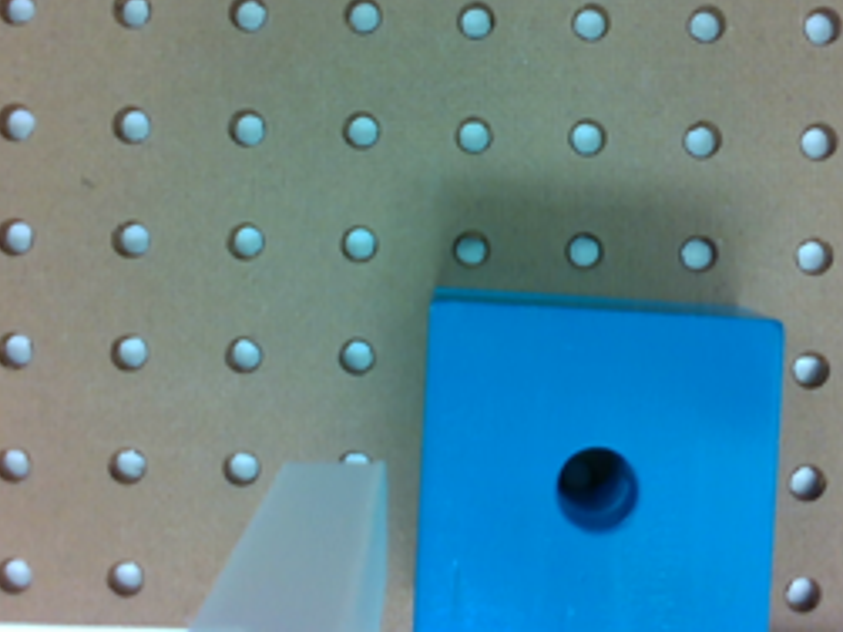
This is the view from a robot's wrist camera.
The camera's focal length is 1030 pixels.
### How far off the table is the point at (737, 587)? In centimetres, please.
Its height is 3.0 centimetres.

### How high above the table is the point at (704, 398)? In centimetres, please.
It's 3.0 centimetres up.

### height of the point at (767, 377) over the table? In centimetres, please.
Its height is 3.1 centimetres.

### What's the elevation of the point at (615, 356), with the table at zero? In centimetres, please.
It's 3.0 centimetres up.

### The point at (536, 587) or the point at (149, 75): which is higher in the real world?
It's the point at (536, 587).

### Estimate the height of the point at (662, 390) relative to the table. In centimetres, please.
It's 3.0 centimetres up.

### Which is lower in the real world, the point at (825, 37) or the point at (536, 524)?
The point at (825, 37) is lower.

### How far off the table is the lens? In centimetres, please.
It's 23.0 centimetres up.

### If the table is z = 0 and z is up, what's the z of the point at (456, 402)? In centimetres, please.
It's 3.0 centimetres up.

